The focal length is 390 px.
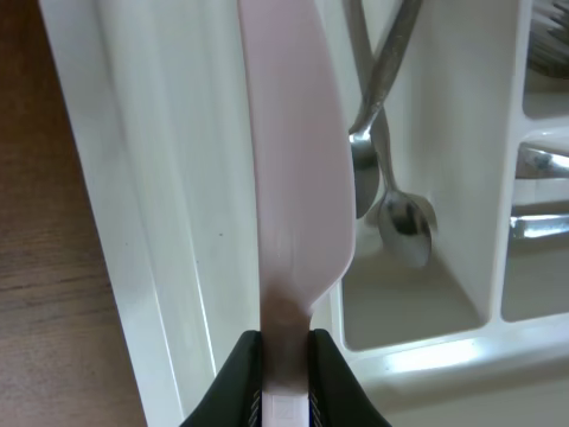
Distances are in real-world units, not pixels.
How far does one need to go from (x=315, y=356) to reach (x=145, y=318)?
0.366 ft

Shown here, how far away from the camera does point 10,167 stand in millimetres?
185

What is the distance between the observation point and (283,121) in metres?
0.088

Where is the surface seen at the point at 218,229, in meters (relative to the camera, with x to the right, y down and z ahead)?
(-0.035, 0.009, 0.208)

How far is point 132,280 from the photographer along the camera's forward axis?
160mm

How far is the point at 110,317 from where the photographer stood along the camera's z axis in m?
0.214

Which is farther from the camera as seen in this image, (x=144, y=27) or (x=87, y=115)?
(x=144, y=27)

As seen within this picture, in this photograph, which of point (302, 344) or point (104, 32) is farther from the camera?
point (104, 32)

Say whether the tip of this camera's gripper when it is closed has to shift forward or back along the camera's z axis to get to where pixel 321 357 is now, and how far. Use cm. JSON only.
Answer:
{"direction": "back", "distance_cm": 1.9}

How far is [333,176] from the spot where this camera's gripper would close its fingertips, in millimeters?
44

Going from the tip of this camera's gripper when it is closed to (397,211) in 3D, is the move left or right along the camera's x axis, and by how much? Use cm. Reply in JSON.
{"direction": "right", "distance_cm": 6.3}

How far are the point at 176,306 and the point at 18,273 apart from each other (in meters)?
0.082

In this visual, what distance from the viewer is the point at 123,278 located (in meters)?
0.159

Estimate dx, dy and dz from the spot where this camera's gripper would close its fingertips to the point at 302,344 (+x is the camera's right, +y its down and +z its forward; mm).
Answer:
(4, -1, 3)

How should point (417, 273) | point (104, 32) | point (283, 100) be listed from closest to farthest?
point (283, 100), point (104, 32), point (417, 273)

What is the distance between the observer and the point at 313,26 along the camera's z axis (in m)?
0.085

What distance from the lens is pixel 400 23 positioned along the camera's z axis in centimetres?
18.9

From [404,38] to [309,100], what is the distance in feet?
0.438

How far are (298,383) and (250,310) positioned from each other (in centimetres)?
12.8

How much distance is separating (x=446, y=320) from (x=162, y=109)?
6.97 inches

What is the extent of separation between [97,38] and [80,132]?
0.033m

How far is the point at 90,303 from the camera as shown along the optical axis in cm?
21.0

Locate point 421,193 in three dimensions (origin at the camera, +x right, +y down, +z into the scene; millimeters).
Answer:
(78, -11, 219)

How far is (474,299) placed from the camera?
0.199 meters

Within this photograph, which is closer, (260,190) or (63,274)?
(260,190)

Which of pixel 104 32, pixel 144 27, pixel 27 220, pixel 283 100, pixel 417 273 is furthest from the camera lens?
pixel 417 273

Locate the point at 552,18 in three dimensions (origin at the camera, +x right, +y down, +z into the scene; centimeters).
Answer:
(13.2, -9.6, 18.5)
